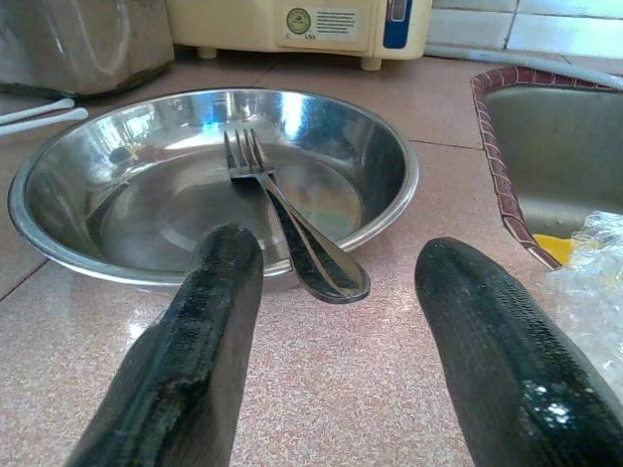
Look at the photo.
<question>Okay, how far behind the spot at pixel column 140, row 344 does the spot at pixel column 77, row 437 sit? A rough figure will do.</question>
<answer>5 cm.</answer>
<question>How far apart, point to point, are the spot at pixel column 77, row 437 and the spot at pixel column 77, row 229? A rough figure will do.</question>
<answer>8 cm.</answer>
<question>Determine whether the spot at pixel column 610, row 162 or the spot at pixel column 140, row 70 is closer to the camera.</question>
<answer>The spot at pixel column 140, row 70.</answer>
